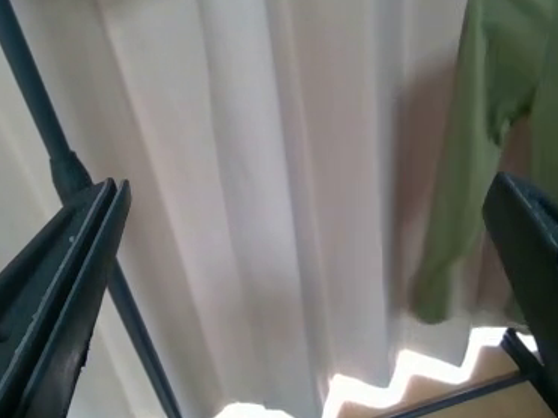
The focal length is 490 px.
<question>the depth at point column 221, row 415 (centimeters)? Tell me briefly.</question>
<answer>Point column 221, row 415 appears at a camera distance of 109.7 centimeters.</answer>
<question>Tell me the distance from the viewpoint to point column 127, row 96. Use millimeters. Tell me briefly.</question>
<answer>Seen from the camera, point column 127, row 96 lies at a depth of 638 millimeters.</answer>
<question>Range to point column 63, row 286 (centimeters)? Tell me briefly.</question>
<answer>The distance from the camera to point column 63, row 286 is 12.0 centimeters.</answer>
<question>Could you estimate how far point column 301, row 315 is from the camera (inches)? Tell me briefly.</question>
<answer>Point column 301, row 315 sits 32.4 inches from the camera.</answer>
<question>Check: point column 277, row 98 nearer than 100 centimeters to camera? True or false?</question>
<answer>True</answer>
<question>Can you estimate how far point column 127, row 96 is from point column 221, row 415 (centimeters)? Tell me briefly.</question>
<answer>The real-world distance between point column 221, row 415 and point column 127, row 96 is approximately 76.7 centimeters.</answer>
